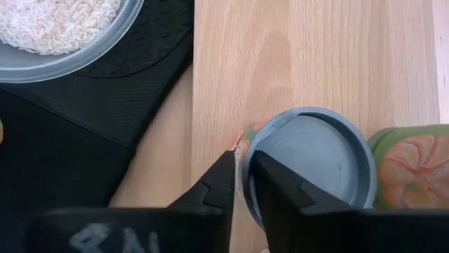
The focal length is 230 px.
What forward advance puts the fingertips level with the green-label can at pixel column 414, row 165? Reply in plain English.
About 0.7 inches along the axis.
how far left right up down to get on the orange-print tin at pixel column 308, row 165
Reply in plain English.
1.2 inches to the right and 0.0 inches down to line up with the orange-print tin at pixel column 308, row 165.
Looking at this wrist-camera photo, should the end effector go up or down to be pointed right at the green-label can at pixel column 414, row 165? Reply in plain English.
Shift down, then it points at the green-label can at pixel column 414, row 165.
